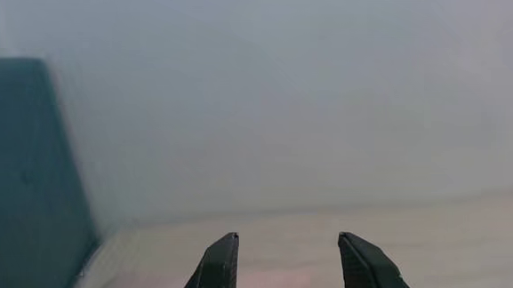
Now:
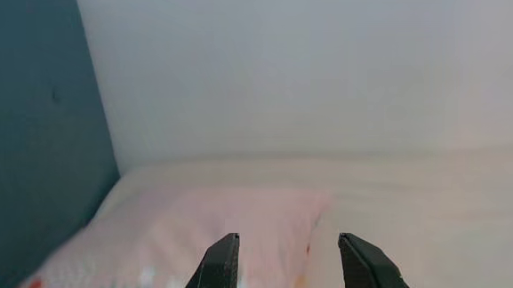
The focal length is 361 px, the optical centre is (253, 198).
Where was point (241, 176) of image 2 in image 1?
hidden
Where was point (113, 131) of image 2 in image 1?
[90, 199]
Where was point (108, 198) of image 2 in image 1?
[85, 274]
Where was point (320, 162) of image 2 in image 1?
[301, 222]
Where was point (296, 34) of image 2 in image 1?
[271, 100]
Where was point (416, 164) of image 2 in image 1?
[397, 222]
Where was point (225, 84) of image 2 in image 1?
[202, 150]
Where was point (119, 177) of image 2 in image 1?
[97, 244]
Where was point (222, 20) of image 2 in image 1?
[197, 90]
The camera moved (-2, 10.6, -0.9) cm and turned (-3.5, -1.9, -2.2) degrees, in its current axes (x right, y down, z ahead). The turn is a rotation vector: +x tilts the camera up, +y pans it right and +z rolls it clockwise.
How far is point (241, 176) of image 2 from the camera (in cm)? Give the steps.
In image 1: hidden, so can't triangulate
Estimated depth ≈ 88.5 cm
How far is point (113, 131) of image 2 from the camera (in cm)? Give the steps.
In image 1: (90, 199)
Lens distortion: small
Without the rotation = (90, 199) rotated by (3.5, 1.9, 2.2) degrees = (104, 171)
Disparity in y = 171 - 131 = 40 px
Pixels from centre = 171 - 198 = -27 px
Depth = (focal length * move down - pixels from centre * move ahead) / disparity = (361 * 10.6 - (-27) * (-0.9)) / 40 = (3826.6 - 24.3) / 40 = 3802.3 / 40 = 95.1 cm
